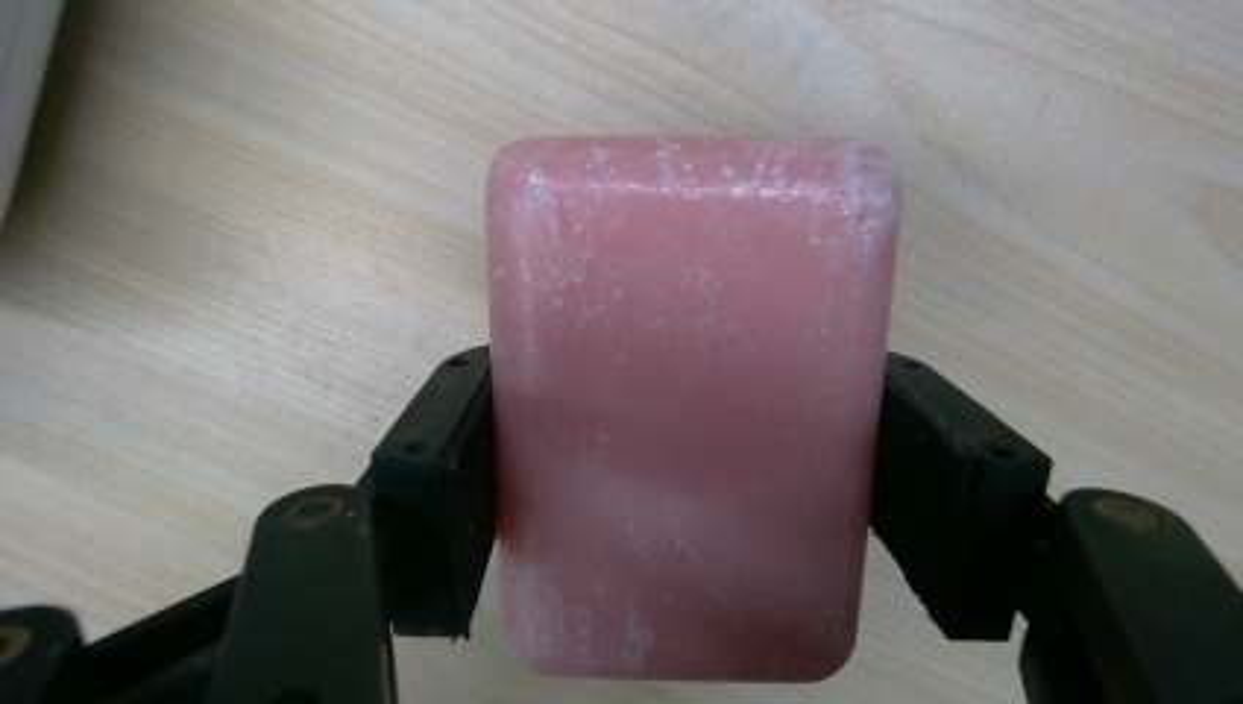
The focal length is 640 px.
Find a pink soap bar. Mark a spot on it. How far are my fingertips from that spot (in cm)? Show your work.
Where the fingertips would meet: pixel (670, 388), depth ≈ 11.2 cm
Pink soap bar: pixel (693, 253), depth ≈ 7.7 cm
Ahead = object depth - fingertip depth = 7.7 - 11.2 = -3.5 cm
Right of the fingertips ≈ 0.0 cm
Down from the fingertips ≈ -1.8 cm
Total distance = √(ahead² + right² + down²) = √((-3.5)² + 0.0² + (-1.8)²) = 3.9 cm
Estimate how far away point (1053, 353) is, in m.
0.14
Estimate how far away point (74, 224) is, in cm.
14.6
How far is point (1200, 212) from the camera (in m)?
0.13
